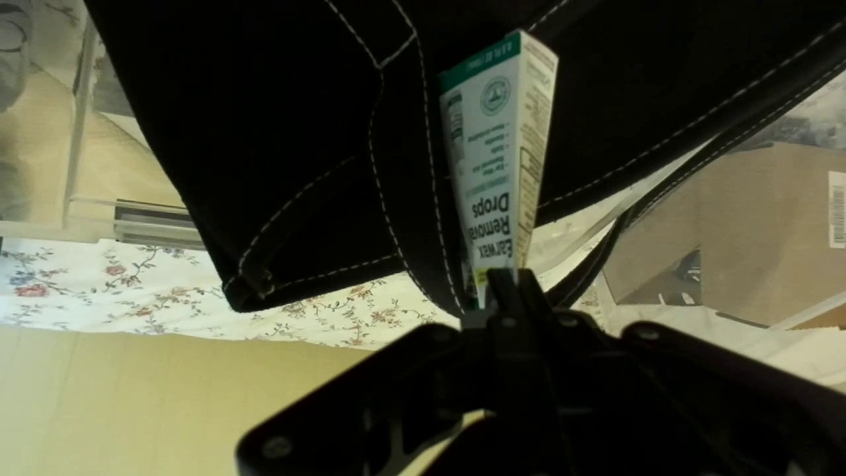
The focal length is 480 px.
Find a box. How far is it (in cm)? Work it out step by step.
Position in the image: (496, 139)
Endpoints: (472, 283), (502, 39)
Size in pixels = √((502 - 472)² + (283 - 39)²) = 246 px
Physical size ≈ 8.3 cm
Depth = focal length × physical size / size in pixels = 480 × 8.3 / 246 = 16.2 cm
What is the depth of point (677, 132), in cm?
20.5
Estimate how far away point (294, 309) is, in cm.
81.5
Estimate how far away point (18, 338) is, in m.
0.835
